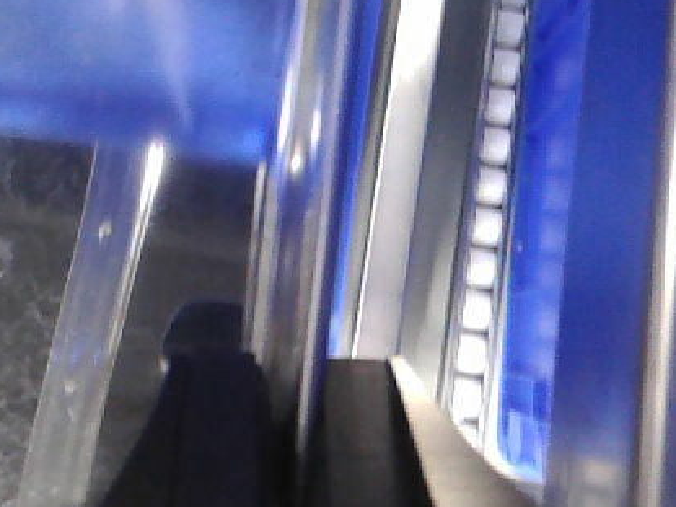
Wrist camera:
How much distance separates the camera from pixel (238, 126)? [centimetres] 28.1 centimetres
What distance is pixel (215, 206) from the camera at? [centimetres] 28.9 centimetres
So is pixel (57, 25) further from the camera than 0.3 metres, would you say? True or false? false
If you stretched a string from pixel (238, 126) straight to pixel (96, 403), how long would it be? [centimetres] 10.8 centimetres
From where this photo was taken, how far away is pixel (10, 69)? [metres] 0.263 metres
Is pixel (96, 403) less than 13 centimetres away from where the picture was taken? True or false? false
